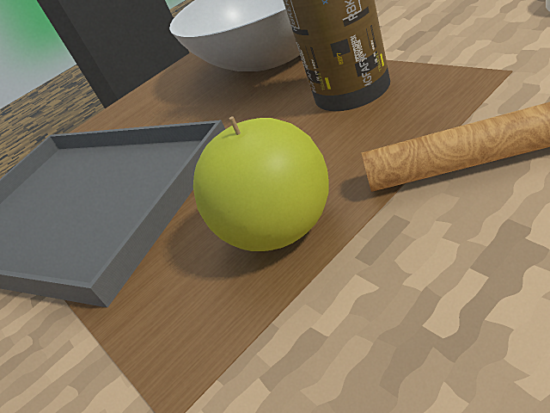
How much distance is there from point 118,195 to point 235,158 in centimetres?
18.9

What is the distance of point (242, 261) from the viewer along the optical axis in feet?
0.960

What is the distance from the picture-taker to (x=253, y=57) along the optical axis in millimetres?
457

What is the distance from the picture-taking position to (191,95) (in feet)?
1.706

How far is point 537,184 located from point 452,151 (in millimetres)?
48

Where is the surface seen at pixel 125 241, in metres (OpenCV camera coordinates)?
(-0.099, 0.023, 0.315)

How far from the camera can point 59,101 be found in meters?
3.833

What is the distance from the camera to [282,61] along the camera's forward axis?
48.2 cm

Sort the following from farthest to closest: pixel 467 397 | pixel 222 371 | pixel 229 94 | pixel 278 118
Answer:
pixel 229 94, pixel 278 118, pixel 222 371, pixel 467 397

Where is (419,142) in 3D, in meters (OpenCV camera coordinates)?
(0.085, -0.038, 0.280)

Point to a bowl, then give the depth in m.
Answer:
[240, 42], 0.437 m

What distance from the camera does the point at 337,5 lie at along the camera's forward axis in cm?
33.3

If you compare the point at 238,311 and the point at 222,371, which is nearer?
the point at 222,371

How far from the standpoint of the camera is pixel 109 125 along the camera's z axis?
53.3cm

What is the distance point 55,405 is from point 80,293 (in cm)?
6.9

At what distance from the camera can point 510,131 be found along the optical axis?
266mm

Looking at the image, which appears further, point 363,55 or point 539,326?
point 363,55

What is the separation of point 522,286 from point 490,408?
0.061 meters
